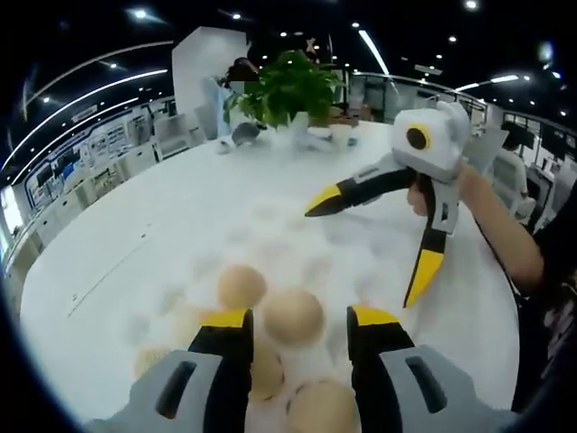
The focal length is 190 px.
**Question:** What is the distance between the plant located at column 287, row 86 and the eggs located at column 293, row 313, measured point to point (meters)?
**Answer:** about 0.529 m

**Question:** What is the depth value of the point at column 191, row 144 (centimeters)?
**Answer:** about 222.4 cm

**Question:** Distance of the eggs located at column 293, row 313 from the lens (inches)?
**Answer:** about 4.5 in

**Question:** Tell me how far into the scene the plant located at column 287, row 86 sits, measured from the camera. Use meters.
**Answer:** about 0.427 m

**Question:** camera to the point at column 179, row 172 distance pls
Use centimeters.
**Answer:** about 52.9 cm

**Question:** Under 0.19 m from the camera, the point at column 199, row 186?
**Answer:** no

